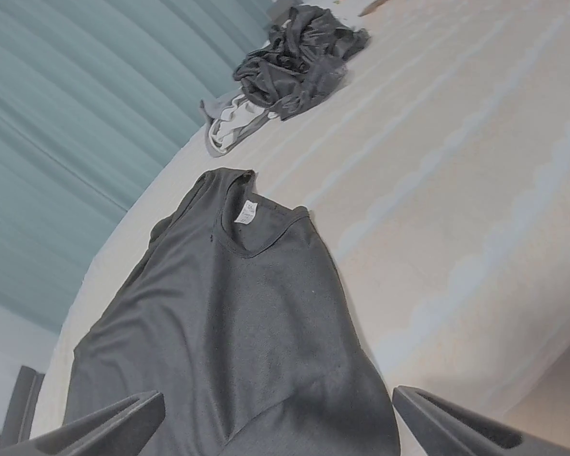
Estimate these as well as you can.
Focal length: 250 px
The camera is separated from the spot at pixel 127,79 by 4.2 ft.
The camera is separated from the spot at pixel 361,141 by 0.8 ft.
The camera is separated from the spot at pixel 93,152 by 4.5 ft.
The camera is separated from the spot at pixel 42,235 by 4.6 ft.
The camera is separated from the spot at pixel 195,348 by 0.6 ft.
